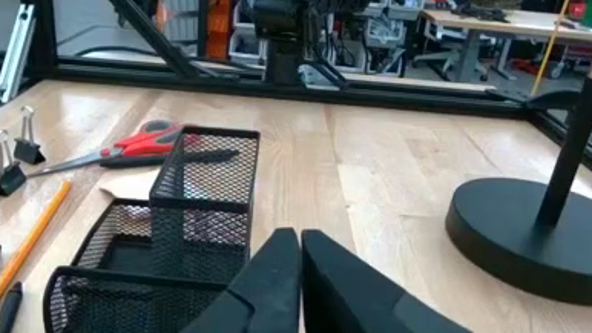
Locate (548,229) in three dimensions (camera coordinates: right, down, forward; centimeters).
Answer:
(19.9, 5.0, 41.3)

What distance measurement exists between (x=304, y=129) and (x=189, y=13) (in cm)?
212.9

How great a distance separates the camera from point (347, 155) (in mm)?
569

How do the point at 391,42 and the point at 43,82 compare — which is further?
the point at 391,42

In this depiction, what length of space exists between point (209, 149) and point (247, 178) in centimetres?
3.4

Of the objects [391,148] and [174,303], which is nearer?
[174,303]

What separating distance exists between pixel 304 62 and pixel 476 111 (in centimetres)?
25.9

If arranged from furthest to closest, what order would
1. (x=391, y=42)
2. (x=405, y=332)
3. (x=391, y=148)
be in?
(x=391, y=42)
(x=391, y=148)
(x=405, y=332)

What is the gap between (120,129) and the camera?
568 millimetres

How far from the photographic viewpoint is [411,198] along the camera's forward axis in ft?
1.621

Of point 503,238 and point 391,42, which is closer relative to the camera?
point 503,238

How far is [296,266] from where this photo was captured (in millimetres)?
85

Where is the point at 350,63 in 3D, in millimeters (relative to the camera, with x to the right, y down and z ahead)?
(240, -466, 2285)

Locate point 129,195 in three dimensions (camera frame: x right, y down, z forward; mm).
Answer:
(-149, 26, 430)

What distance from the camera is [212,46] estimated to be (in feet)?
8.281

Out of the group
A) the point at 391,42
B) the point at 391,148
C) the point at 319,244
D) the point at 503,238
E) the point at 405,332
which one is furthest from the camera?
the point at 391,42

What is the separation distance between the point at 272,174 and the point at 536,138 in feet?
1.269

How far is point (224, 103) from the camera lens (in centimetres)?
68.9

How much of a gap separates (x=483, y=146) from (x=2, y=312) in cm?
55.7

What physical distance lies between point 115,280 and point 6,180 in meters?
0.222

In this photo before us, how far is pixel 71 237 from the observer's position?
370mm

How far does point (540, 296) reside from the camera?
378mm

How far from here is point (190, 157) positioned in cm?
34.0
